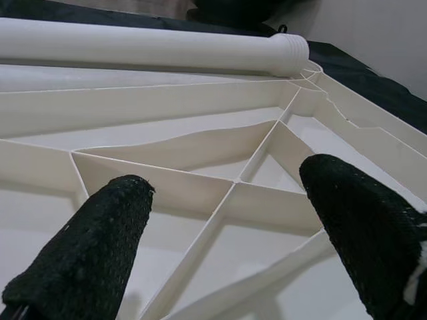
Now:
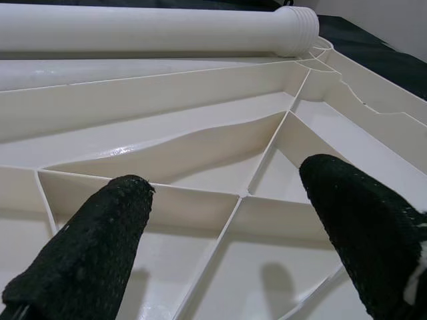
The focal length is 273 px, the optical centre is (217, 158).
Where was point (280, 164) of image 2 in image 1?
[271, 165]
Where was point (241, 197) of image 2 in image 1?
[234, 182]
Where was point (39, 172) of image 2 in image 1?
[72, 154]
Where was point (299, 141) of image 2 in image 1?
[288, 147]
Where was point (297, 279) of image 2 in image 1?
[282, 257]
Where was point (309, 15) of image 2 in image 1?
[301, 42]
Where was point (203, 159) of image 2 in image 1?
[204, 158]
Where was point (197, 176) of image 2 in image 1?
[198, 172]
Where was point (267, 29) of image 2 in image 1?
[262, 51]
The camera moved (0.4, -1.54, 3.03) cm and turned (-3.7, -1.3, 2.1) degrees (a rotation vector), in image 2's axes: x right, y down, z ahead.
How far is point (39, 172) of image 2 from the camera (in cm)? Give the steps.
Match in image 1: (72, 154)
Lens distortion: small
With the camera's turn undone = (72, 154) rotated by (3.7, 1.3, -2.1) degrees = (79, 142)
Parallax in x = 79 − 39 = 40 px
Pixels from centre = 79 − 217 = -138 px
Depth = (focal length × move right − pixels from centre × move ahead) / parallax = (273 × 0.4 − (-138) × 3.03) / 40 = (109.2 − (-418.14)) / 40 = 527.34 / 40 = 13.2 cm
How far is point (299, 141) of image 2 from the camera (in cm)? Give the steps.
Match in image 1: (288, 147)
Lens distortion: small
With the camera's turn undone = (288, 147) rotated by (3.7, 1.3, -2.1) degrees = (294, 126)
Parallax in y = 126 − 141 = -15 px
Pixels from centre = 126 − 158 = -32 px
Depth = (focal length × move down − pixels from centre × move ahead) / parallax = (273 × (-1.54) − (-32) × 3.03) / (-15) = (-420.42 − (-96.96)) / (-15) = -323.46 / (-15) = 21.6 cm
